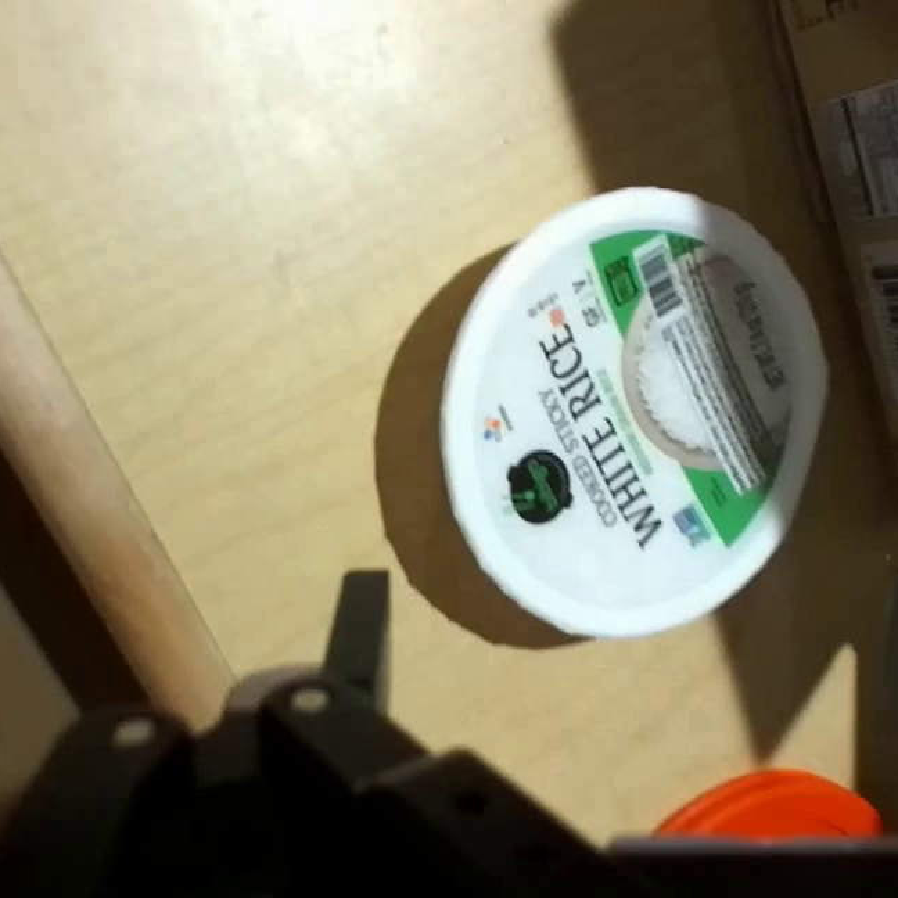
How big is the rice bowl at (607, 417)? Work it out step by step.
Actual size ≈ 13.9 cm
Edges: (574, 633), (685, 192)
Size in pixels = sqrt((685 - 574)^2 + (633 - 192)^2) = 455 px
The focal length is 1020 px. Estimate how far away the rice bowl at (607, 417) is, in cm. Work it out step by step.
Depth = focal length * actual size / size in pixels = 1020 * 13.9 / 455 = 31.2 cm
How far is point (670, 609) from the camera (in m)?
0.332
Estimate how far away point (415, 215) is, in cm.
30.5
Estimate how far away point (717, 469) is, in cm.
33.7
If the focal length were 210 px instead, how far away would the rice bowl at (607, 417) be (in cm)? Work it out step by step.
Depth = focal length * actual size / size in pixels = 210 * 13.9 / 455 = 6.4 cm
